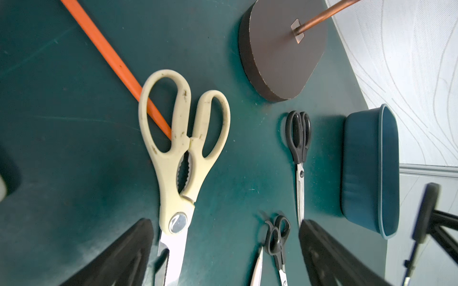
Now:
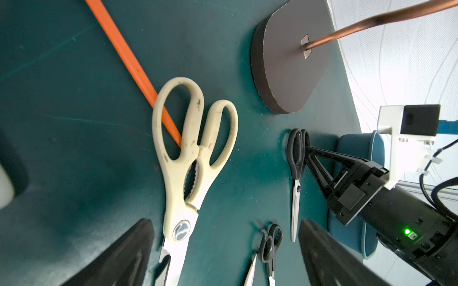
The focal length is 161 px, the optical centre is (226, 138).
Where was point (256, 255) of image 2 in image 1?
[262, 248]
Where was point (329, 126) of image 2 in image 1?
[333, 112]
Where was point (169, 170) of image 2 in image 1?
[159, 162]
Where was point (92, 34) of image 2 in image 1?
[74, 36]
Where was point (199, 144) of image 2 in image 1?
[190, 135]
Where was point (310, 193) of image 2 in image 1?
[318, 182]
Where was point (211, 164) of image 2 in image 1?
[205, 156]
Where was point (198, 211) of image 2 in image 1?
[195, 203]
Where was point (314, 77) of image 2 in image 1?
[310, 62]
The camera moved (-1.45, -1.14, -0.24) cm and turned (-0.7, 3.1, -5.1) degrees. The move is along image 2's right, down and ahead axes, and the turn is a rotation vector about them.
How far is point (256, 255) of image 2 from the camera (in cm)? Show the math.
Match in image 1: (262, 248)
Lens distortion: small, but non-square pixels can throw off triangulation
Depth by eye ≈ 19.6 cm
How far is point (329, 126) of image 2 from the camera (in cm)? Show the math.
Match in image 1: (333, 112)
Lens distortion: small
With the camera's turn undone = (333, 112) rotated by (0.7, -3.1, 5.1) degrees = (323, 120)
Shift in x = 323 − 329 = -6 px, too small to triangulate
Depth by eye ≈ 33.7 cm
